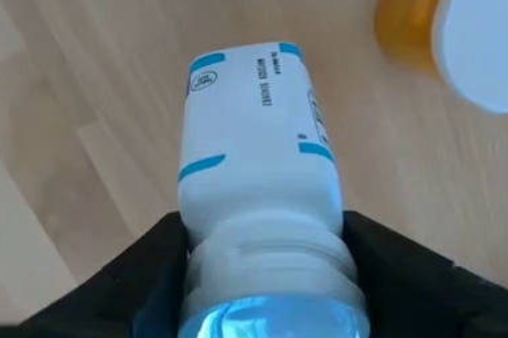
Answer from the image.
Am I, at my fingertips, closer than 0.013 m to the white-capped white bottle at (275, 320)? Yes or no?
No

